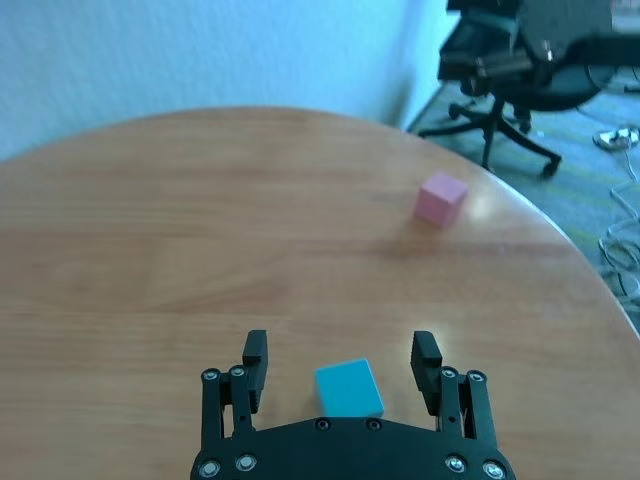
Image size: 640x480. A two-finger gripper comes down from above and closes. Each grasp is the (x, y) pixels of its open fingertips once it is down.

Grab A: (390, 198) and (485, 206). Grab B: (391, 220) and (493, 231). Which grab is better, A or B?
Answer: A

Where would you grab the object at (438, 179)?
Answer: [[414, 194], [466, 221]]

